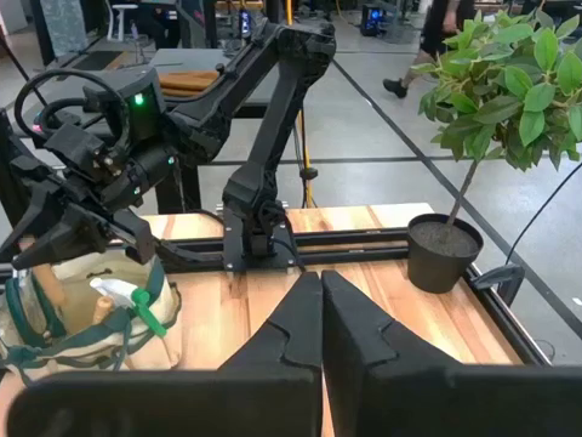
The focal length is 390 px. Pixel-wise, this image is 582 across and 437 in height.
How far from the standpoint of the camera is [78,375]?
0.111 feet

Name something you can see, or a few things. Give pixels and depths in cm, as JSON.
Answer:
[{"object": "green spray bottle", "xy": [133, 301], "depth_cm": 42.7}]

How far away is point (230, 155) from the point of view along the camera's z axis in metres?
2.901

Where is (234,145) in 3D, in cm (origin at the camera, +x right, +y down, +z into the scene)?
(-44.2, -57.0, 305.7)

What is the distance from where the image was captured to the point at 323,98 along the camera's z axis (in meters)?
4.141

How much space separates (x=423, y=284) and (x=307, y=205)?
2.498 ft

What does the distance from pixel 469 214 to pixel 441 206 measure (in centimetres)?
16.7

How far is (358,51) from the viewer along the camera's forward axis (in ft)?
19.132

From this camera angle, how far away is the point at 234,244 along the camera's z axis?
71.8 cm

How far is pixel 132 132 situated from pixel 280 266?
35.9 cm

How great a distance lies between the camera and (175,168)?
0.472m

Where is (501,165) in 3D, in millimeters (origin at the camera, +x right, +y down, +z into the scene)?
(1595, -400, 3010)

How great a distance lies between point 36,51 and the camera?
4.465 metres

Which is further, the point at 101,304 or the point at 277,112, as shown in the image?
the point at 277,112

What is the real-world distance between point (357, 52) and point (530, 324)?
496.9 centimetres

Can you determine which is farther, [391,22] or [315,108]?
[391,22]

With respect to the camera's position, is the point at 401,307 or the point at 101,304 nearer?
the point at 101,304

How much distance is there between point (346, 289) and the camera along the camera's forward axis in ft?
0.299
